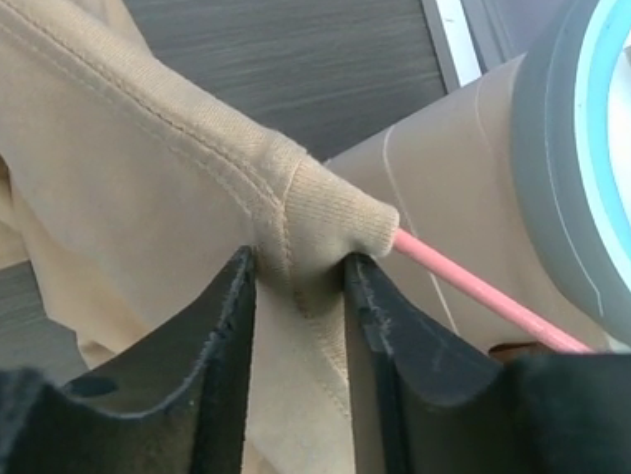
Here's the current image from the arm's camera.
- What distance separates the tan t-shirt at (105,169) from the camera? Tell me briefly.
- I'd estimate 172 millimetres.
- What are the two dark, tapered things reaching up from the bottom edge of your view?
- They are the fingers of my gripper.
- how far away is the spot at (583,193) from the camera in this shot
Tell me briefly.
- 226 millimetres.
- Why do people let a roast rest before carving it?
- Resting lets the juices settle back into the meat, so less runs out when it is cut.
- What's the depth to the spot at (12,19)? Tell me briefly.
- 153 millimetres.
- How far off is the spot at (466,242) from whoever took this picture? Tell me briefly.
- Close to 323 millimetres.
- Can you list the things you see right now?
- I see a tan piece of clothing, a thin pink rod, a beige rounded object with a grey and light blue rim, a dark wood-grain surface and my black gripper fingers.
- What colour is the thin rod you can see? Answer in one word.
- Pink
